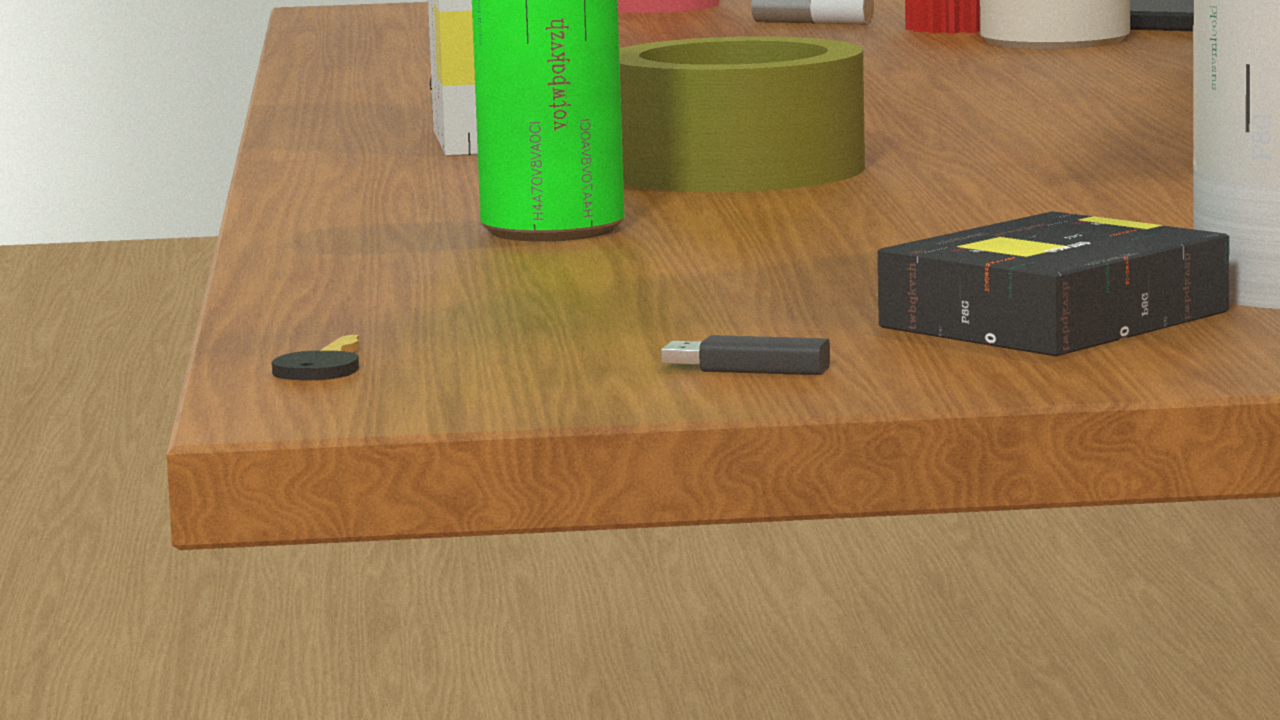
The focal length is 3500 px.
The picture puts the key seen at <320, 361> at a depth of 105.7 cm.
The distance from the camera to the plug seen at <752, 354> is 103.7 cm.
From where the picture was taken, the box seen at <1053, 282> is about 104.5 cm away.
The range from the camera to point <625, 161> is 138.7 cm.
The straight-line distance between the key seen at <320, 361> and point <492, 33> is 23.5 cm.
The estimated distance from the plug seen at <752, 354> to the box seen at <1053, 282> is 9.3 cm.
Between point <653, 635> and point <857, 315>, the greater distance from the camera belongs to point <653, 635>.
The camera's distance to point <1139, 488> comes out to 99.3 cm.
